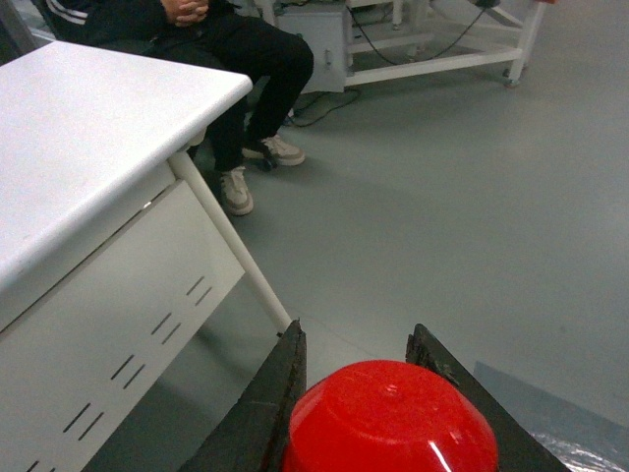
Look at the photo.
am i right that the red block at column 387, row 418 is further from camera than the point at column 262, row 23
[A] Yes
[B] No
[B] No
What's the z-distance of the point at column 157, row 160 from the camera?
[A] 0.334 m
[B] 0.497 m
[B] 0.497 m
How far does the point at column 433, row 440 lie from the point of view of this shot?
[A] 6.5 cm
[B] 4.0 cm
[A] 6.5 cm
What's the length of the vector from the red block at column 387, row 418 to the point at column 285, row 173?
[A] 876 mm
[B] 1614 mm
[B] 1614 mm
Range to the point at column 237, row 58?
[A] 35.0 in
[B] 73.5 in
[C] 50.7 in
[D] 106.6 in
[C] 50.7 in
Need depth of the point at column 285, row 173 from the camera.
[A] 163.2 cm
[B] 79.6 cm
[A] 163.2 cm
